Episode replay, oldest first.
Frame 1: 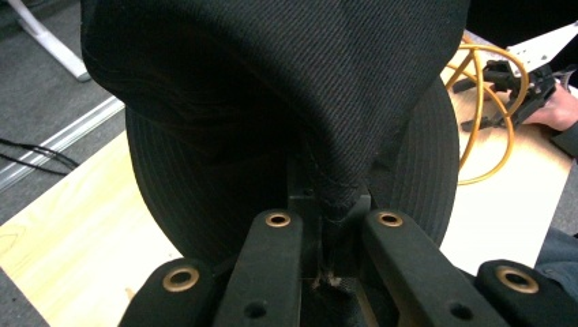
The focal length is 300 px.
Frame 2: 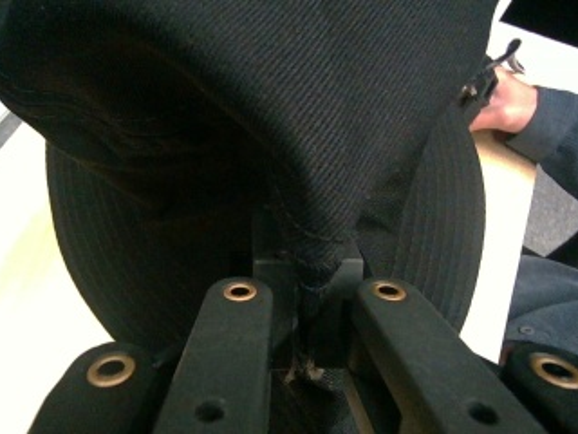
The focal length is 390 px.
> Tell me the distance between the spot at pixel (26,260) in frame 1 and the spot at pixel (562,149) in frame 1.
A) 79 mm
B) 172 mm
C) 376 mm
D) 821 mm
D
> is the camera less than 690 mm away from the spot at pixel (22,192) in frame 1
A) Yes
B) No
B
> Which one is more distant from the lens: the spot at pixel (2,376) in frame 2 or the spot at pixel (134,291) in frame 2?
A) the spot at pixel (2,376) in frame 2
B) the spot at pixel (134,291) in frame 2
A
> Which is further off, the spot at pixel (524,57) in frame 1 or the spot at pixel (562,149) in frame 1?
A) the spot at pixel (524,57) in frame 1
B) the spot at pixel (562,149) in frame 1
B
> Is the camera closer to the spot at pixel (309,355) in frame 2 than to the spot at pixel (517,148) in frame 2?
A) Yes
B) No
A
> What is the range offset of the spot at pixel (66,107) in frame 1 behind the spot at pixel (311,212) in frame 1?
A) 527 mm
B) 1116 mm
B
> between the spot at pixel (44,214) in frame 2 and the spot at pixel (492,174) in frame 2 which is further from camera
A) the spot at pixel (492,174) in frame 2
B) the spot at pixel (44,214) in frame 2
A
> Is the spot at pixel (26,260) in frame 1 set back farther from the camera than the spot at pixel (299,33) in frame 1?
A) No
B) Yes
B
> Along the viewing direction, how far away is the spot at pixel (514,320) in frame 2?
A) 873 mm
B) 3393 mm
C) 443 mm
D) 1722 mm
C
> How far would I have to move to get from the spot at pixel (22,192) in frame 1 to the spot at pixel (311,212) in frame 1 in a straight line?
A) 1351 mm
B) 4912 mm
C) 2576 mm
A
